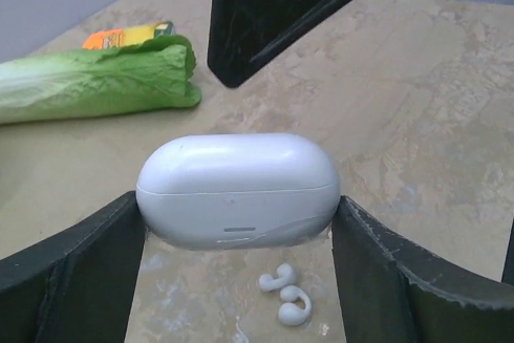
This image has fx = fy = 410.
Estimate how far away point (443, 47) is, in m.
0.503
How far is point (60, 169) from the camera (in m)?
0.435
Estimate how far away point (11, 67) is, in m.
0.466
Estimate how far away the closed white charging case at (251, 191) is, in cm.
13.1
